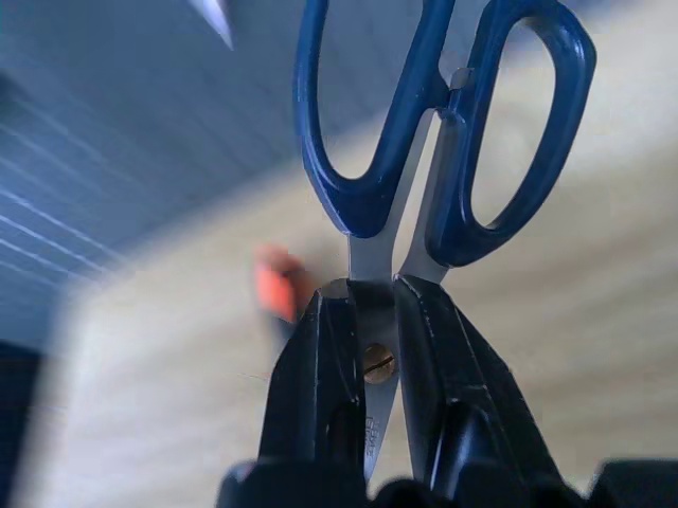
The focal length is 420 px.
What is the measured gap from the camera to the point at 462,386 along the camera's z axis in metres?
0.07

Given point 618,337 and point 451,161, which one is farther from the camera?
point 618,337

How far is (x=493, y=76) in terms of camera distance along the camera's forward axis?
0.330ft

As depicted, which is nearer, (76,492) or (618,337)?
(618,337)

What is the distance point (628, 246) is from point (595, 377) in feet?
0.20

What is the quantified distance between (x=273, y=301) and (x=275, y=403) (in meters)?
0.19

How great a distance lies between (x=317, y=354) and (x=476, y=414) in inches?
1.05

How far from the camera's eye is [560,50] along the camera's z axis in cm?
10.5

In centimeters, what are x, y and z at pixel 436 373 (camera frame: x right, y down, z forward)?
(1.6, 1.9, 6.8)

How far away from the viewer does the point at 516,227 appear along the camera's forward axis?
0.11 meters

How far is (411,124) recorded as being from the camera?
0.323ft

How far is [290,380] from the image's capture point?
70mm

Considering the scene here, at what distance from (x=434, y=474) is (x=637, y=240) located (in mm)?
174

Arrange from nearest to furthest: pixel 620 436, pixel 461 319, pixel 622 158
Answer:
pixel 461 319 < pixel 620 436 < pixel 622 158

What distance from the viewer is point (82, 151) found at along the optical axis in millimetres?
350

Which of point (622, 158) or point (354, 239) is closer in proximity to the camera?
point (354, 239)

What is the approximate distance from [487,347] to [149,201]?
0.39m

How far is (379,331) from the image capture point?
0.331 ft

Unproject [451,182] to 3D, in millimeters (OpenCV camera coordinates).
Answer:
(28, -18, 102)

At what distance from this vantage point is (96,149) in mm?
348

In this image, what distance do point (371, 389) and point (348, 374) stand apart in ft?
0.12

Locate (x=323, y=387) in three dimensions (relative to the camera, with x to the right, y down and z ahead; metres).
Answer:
(-0.002, 0.021, 0.065)

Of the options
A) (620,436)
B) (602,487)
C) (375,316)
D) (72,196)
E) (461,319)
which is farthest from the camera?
(72,196)
